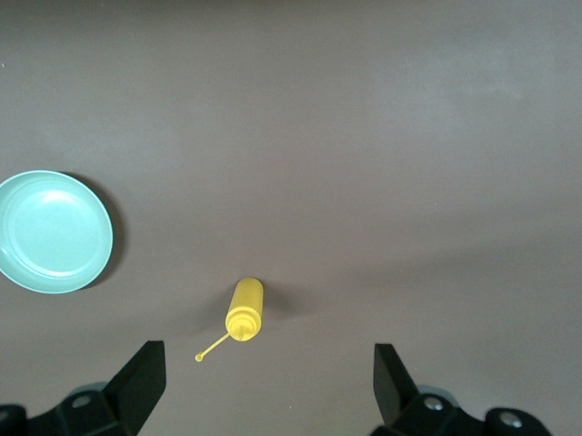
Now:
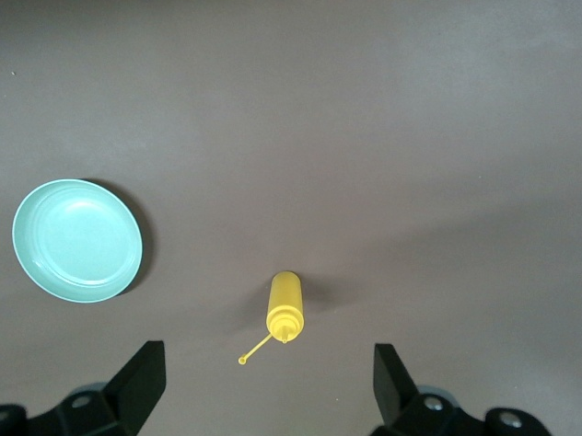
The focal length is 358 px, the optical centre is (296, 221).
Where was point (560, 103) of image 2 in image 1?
[507, 144]
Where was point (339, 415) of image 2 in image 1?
[290, 423]
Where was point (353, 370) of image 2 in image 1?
[307, 378]
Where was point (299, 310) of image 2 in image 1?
[258, 312]
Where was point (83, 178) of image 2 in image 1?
[61, 172]
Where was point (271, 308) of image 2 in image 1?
[231, 309]
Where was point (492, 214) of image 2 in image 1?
[444, 239]
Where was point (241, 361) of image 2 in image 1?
[198, 358]
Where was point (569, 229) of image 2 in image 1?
[512, 258]
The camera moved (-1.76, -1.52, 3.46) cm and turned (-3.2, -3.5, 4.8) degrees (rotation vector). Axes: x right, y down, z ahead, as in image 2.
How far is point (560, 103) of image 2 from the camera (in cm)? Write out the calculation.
Same point in image 1: (507, 144)
Lens distortion: small
Without the rotation = (507, 144) rotated by (3.2, 3.5, -4.8) degrees = (533, 100)
Parallax in x = 533 − 560 = -27 px
Pixels from centre = 533 − 296 = 237 px
Depth = (focal length × move right − pixels from centre × move ahead) / parallax = (358 × (-1.76) − 237 × 3.46) / (-27) = (-630.08 − 820.02) / (-27) = -1450.1 / (-27) = 53.7 cm
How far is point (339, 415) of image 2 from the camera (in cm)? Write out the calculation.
Same point in image 1: (290, 423)
Lens distortion: small
Without the rotation = (290, 423) rotated by (3.2, 3.5, -4.8) degrees = (327, 397)
Parallax in y = 397 − 415 = -18 px
Pixels from centre = 397 − 221 = 176 px
Depth = (focal length × move down − pixels from centre × move ahead) / parallax = (358 × (-1.52) − 176 × 3.46) / (-18) = (-544.16 − 608.96) / (-18) = -1153.12 / (-18) = 64.1 cm
